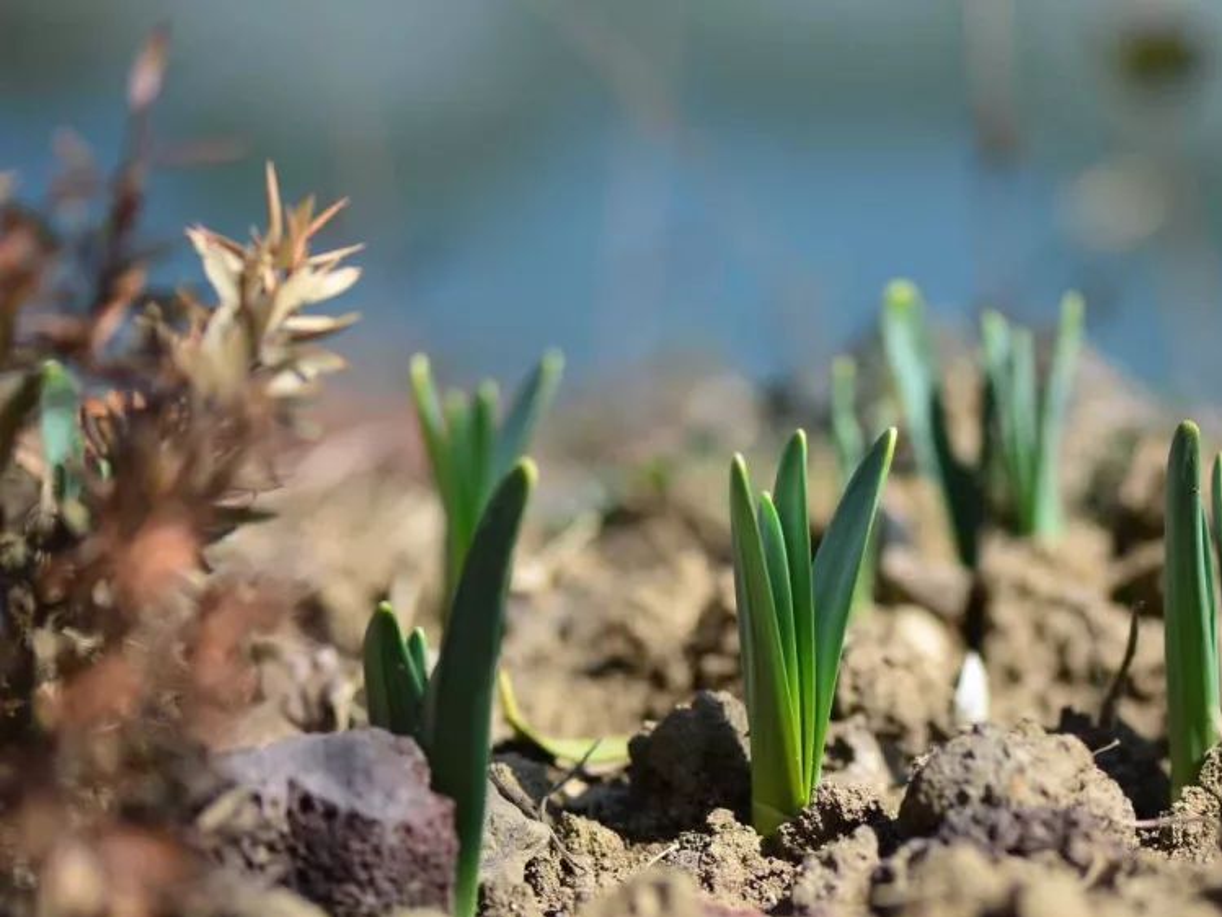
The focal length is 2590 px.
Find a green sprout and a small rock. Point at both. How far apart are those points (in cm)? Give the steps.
Green sprout: at (454, 677), depth ≈ 46.4 cm
Small rock: at (336, 821), depth ≈ 45.8 cm
Gap in the image plane ≈ 3.2 cm
Depth gap = 46.4 - 45.8 = 0.6 cm
Distance = sqrt(gap in the image plane^2 + depth gap^2) = sqrt(3.2^2 + 0.6^2) = 3.3 cm
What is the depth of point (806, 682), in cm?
51.6
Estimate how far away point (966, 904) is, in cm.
42.3
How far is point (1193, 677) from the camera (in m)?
0.528
